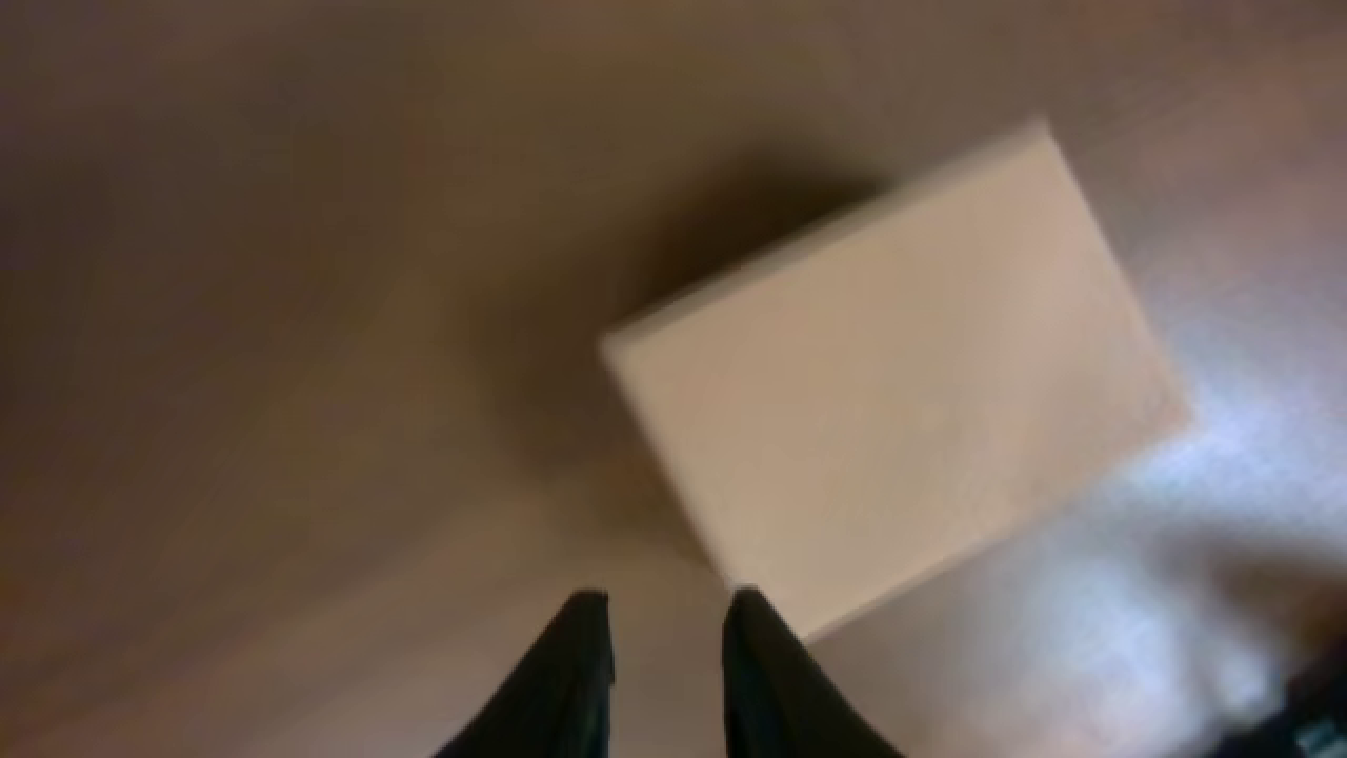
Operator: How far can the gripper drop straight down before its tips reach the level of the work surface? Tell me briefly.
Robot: I'd estimate 268 mm.
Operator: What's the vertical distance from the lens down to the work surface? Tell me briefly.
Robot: It's 365 mm up.
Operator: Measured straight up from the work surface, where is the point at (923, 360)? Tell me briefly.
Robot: It's 105 mm up.
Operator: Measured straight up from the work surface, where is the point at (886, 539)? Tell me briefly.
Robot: It's 105 mm up.
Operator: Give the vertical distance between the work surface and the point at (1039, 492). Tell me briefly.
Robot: It's 106 mm up.
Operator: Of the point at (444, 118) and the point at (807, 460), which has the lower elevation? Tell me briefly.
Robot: The point at (444, 118) is lower.
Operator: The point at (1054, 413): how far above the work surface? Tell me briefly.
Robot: Its height is 106 mm.
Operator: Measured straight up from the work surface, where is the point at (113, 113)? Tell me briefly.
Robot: Its height is 0 mm.
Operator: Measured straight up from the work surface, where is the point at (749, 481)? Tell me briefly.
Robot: Its height is 105 mm.
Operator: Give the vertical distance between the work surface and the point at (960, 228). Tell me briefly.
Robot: It's 104 mm up.
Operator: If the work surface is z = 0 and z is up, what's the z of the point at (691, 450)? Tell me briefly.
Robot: Its height is 105 mm.
